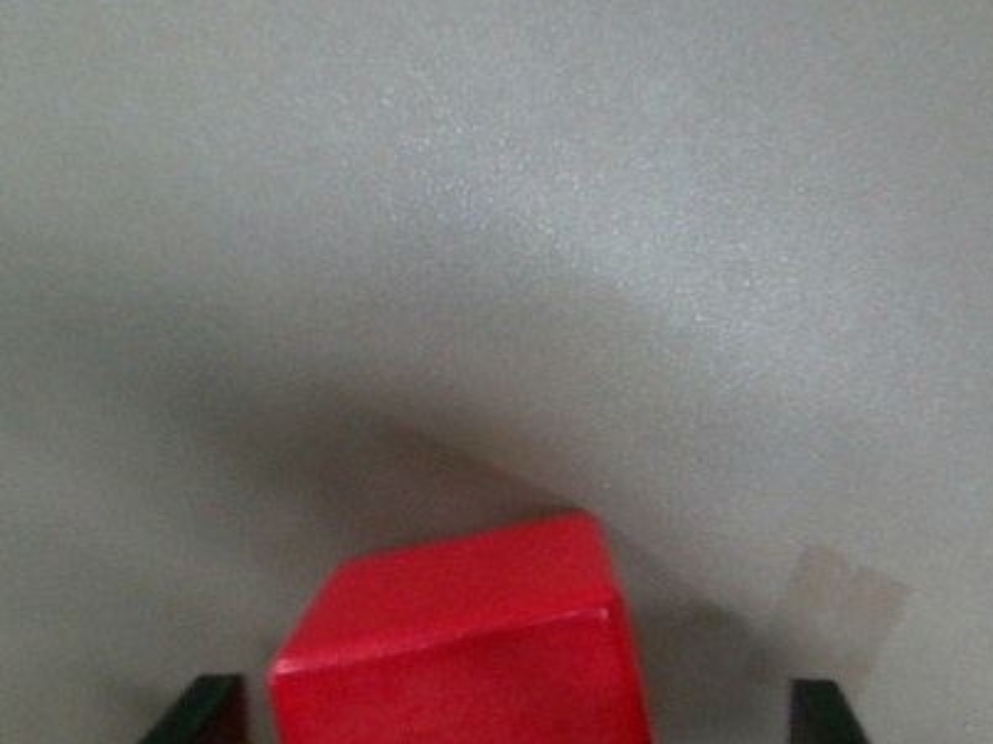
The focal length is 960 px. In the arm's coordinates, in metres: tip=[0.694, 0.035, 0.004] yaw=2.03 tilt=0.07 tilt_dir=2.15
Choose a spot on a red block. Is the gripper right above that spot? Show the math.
Red block: pixel (454, 683)
Where the gripper would land: (519, 704)
Gap right in the image ≈ -0.008 m
Gap up in the image ≈ 0.021 m
Image right, in the arm's axes = (cos(yaw), sin(yaw)) = (cos(2.03), sin(2.03)) = (-0.443, 0.896)
Image up, in the arm's axes = (-sin(yaw), cos(yaw)) = (-0.896, -0.443)
Move = gap right × image right + gap up × image up = -0.008 × (-0.443, 0.896) + 0.021 × (-0.896, -0.443) = (-0.015, -0.016) m
Goal = tip + move = (0.694, 0.035) + (-0.015, -0.016) = (0.679, 0.019) m
Length of the move = √((-0.015)² + (-0.016)²) = 0.022 m
Lined up (within 0.02 m)? 0.022 ≥ 0.02, so no
